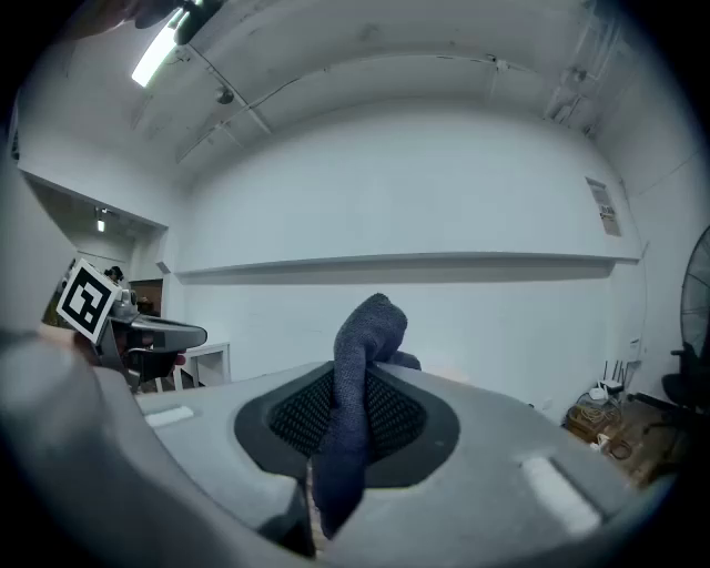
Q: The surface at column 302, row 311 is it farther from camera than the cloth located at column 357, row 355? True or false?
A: true
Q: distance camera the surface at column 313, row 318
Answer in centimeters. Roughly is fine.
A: ~120cm
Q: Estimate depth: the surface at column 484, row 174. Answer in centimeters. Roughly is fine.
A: ~87cm
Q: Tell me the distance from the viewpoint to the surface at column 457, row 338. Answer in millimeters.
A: ~938mm
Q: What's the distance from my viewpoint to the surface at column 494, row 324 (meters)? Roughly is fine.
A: ~0.88m
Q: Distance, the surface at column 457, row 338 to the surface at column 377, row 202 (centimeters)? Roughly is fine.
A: ~102cm
